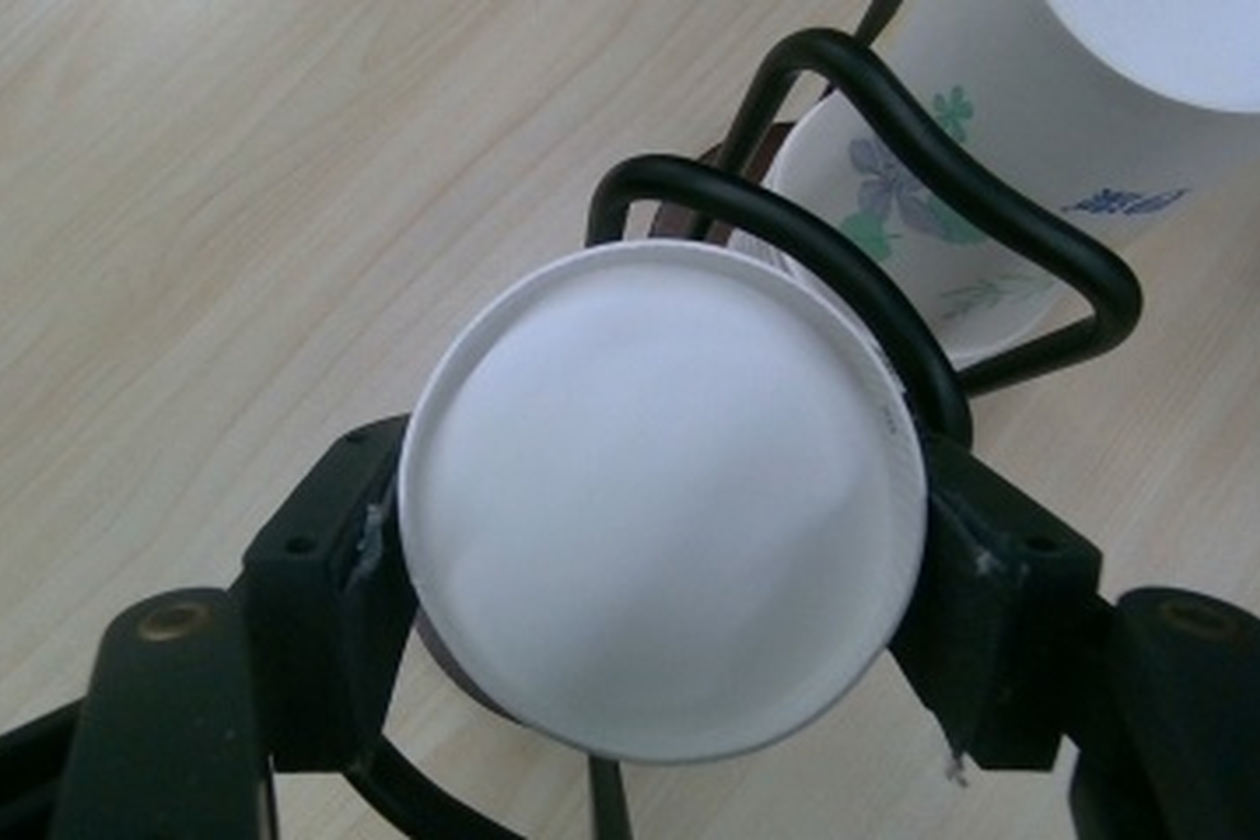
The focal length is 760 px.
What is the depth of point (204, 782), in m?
0.050
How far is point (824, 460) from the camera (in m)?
0.079
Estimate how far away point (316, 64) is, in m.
0.249
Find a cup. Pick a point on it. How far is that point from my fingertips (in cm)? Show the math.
Where the fingertips would meet: at (629, 470), depth ~ 11.4 cm
Cup: at (663, 467), depth ~ 7.9 cm
Forward = object depth - fingertip depth = 7.9 - 11.4 = -3.5 cm
Right of the fingertips ~ 0.1 cm
Down from the fingertips ~ -0.3 cm
Distance = sqrt(forward**2 + right**2 + down**2) = sqrt((-3.5)**2 + 0.1**2 + (-0.3)**2) = 3.5 cm
